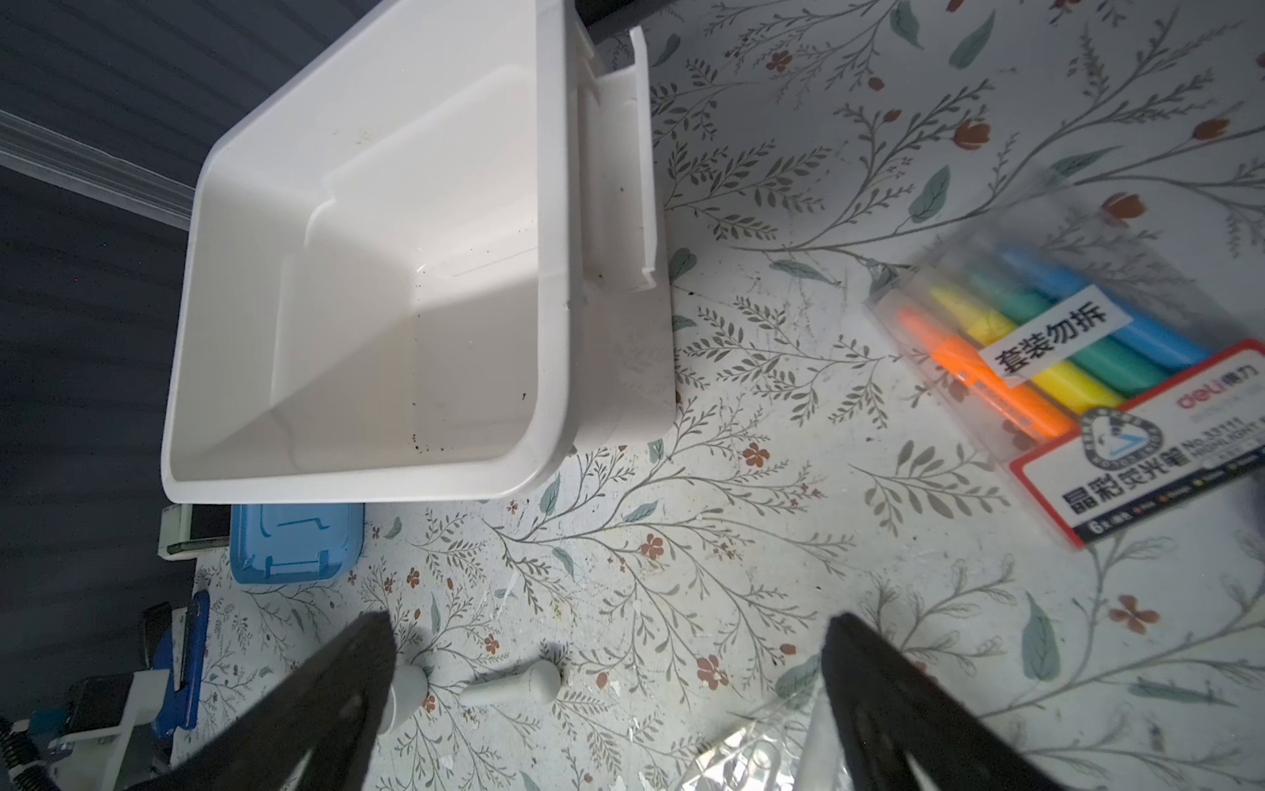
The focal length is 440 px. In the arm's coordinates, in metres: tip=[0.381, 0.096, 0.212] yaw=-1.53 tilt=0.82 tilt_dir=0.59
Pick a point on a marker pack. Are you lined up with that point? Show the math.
Marker pack: at (1061, 370)
Where the gripper would land if lowered vertically: (765, 538)
Error right in the image: about 0.136 m
Error up in the image: about 0.076 m
Image right, in the arm's axes = (cos(yaw), sin(yaw)) = (cos(-1.53), sin(-1.53)) = (0.041, -0.999)
Image up, in the arm's axes = (-sin(yaw), cos(yaw)) = (0.999, 0.041)
Move = error right * image right + error up * image up = 0.136 * (0.041, -0.999) + 0.076 * (0.999, 0.041) = (0.081, -0.133) m
New position = tip + move = (0.381, 0.096) + (0.081, -0.133) = (0.462, -0.037) m
Length of the move = sqrt(0.081^2 + (-0.133)^2) = 0.156 m
Lined up (within 0.02 m)? 0.156 >= 0.02, so no
